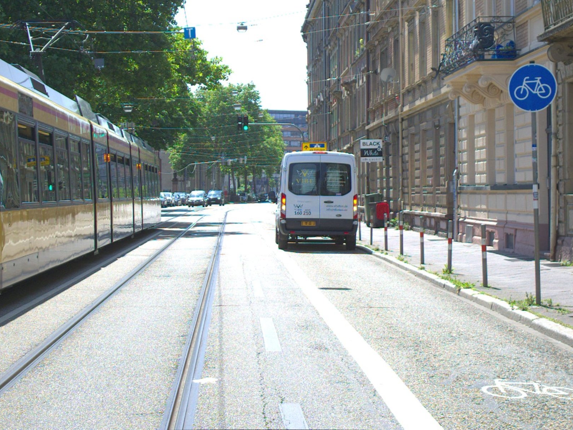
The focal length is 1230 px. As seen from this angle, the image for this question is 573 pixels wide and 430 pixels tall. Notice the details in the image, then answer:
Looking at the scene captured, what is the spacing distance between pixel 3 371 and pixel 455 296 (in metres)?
9.09

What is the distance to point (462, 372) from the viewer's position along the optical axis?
34.7 feet

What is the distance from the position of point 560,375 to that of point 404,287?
9.15 metres

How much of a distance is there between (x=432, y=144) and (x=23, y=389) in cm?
3225

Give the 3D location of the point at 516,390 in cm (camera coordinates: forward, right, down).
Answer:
(974, 181, 138)

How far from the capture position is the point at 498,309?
53.3 feet

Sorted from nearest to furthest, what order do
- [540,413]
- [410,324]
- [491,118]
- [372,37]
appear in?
[540,413] → [410,324] → [491,118] → [372,37]

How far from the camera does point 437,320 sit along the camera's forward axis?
1479 centimetres

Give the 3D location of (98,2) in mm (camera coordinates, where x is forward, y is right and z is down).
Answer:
(45365, -6977, -7837)

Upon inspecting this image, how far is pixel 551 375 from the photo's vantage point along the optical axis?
10497 millimetres

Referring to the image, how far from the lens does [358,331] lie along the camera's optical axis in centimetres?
1337

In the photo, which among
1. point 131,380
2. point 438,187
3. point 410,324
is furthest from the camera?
point 438,187

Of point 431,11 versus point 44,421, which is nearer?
point 44,421

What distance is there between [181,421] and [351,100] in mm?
62001

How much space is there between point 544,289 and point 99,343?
786 cm

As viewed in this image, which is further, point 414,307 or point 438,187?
point 438,187

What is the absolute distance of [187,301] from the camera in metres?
17.1

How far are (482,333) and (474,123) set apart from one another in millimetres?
20120

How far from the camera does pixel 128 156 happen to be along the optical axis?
3134 centimetres

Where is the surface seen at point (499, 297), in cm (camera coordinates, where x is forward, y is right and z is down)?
(1707, 295, 113)

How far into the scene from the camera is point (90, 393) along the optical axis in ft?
30.5

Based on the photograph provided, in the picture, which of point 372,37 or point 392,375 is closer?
point 392,375

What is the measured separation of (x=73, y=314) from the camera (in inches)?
600
